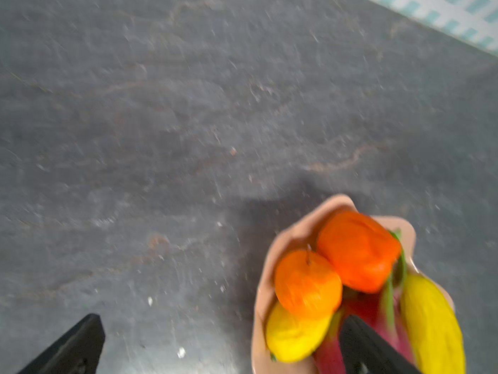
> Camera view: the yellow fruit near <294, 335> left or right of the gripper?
Right.
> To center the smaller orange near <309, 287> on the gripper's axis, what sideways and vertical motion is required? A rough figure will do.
Right: 9 centimetres, down: 8 centimetres.
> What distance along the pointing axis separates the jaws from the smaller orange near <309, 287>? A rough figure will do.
10 centimetres.
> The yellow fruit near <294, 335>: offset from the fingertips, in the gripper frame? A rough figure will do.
Right: 7 centimetres, down: 12 centimetres, forward: 8 centimetres.
